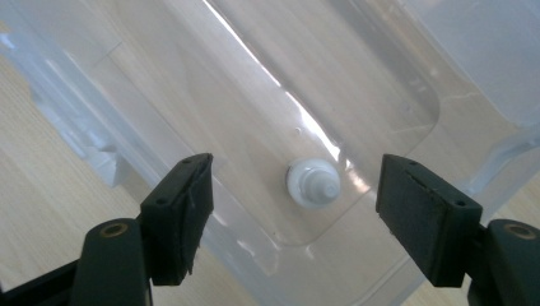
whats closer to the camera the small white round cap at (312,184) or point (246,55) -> That's the small white round cap at (312,184).
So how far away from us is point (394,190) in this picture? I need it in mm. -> I'd estimate 93 mm.
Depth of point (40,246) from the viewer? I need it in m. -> Roughly 0.205 m.
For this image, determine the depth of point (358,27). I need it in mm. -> It's roughly 220 mm from the lens.
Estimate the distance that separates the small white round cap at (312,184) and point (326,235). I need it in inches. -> 2.5 in
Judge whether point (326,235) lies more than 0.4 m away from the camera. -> nope
